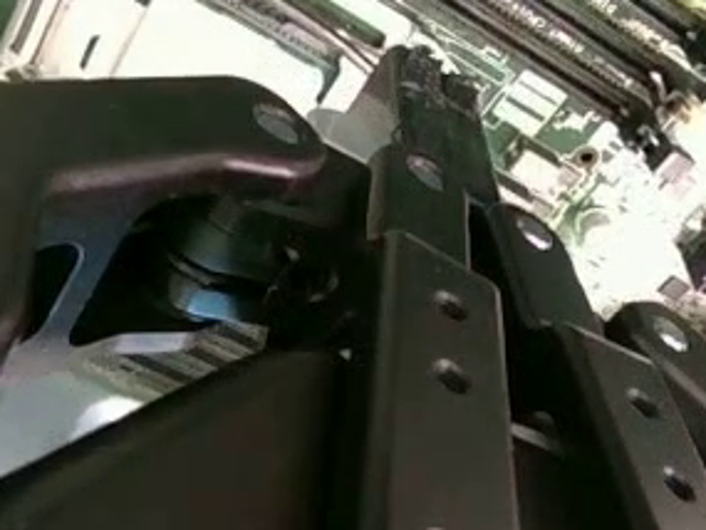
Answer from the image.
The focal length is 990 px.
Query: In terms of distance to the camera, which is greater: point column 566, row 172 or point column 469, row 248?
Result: Point column 566, row 172.
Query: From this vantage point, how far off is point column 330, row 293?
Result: ~0.114m.
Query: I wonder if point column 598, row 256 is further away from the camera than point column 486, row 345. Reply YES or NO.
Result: YES.
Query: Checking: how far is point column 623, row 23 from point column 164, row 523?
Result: ~0.164m.
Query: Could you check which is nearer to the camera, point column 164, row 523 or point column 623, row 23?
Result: Point column 164, row 523.
